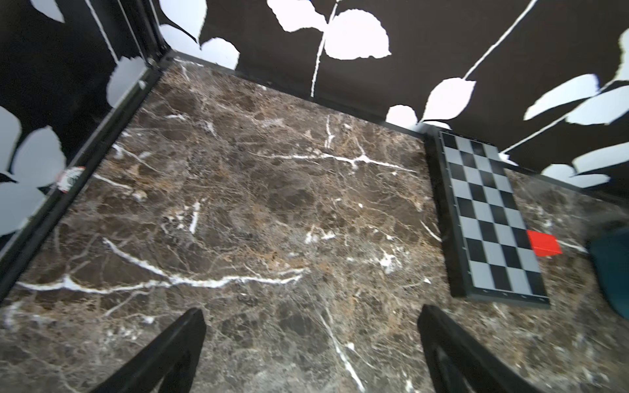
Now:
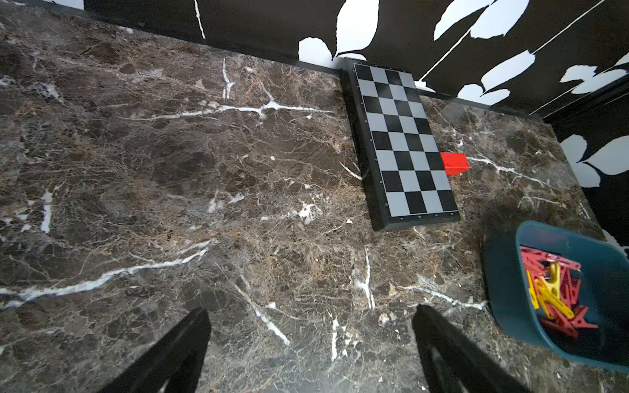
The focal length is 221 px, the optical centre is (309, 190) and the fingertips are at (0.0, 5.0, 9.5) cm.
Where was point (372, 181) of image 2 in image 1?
[453, 245]
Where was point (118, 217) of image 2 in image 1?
[240, 232]
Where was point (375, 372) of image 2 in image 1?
out of view
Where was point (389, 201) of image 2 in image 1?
[472, 270]
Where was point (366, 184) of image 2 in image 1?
[445, 247]
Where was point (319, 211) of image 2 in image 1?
[399, 263]
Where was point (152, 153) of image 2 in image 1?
[269, 184]
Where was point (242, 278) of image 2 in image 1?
[327, 311]
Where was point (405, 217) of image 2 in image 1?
[489, 291]
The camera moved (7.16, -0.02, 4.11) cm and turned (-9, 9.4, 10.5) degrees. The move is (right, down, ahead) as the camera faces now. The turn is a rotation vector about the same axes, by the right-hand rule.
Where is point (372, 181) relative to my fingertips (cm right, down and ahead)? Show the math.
Match in image 1: (453, 245)
Lens distortion: small
Corrected for the turn = (453, 245) rotated by (9, -9.4, -10.5) degrees = (408, 185)
Parallax in x = 408 − 372 = 36 px
Pixels from centre = 408 − 309 = 99 px
Depth = (focal length × move right − pixels from centre × move ahead) ÷ parallax = (221 × 7.16 − 99 × 4.11) ÷ 36 = (1582.36 − 406.89) ÷ 36 = 1175.47 ÷ 36 = 32.7 cm
Right of the camera = (x − centre x) × depth ÷ focal length = (372 − 309) × 32.7 ÷ 221 = 9.3 cm
Down from the camera = (y − centre y) × depth ÷ focal length = (181 − 190) × 32.7 ÷ 221 = -1.3 cm
From the fingertips = (right, down, depth) − fingertips = (9.3, -1.3, 32.7) − (0.0, 5.0, 9.5) = (9.3, -6.3, 23.2) cm
Between the fingers? no
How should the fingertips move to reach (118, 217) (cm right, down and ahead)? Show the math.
Match in image 1: (240, 232)
Lens distortion: small
Corrected for the turn = (240, 232) rotated by (9, -9.4, -10.5) degrees = (206, 214)
Parallax in x = 206 − 118 = 88 px
Pixels from centre = 206 − 309 = -103 px
Depth = (focal length × move right − pixels from centre × move ahead) ÷ parallax = (221 × 7.16 − (-103) × 4.11) ÷ 88 = (1582.36 − (-423.33)) ÷ 88 = 2005.69 ÷ 88 = 22.8 cm
Right of the camera ≈ -19.7 cm
Down from the camera ≈ 2.6 cm
From the fingertips = (right, down, depth) − fingertips = (-19.7, 2.6, 22.8) − (0.0, 5.0, 9.5) = (-19.7, -2.4, 13.3) cm
Between the fingers? no
